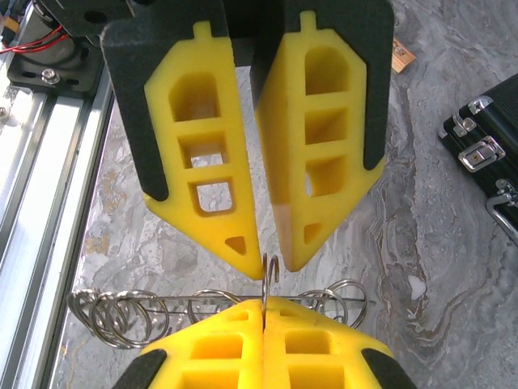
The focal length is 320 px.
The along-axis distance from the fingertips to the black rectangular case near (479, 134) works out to 253 millimetres.
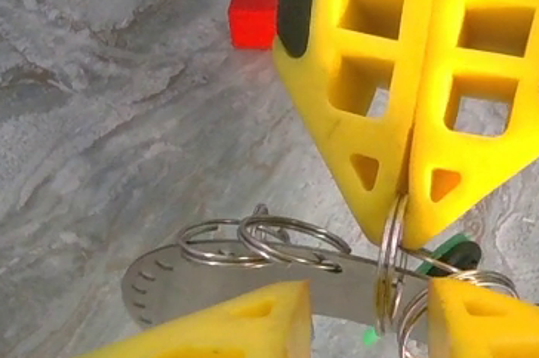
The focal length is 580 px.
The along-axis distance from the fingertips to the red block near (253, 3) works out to 272 millimetres.
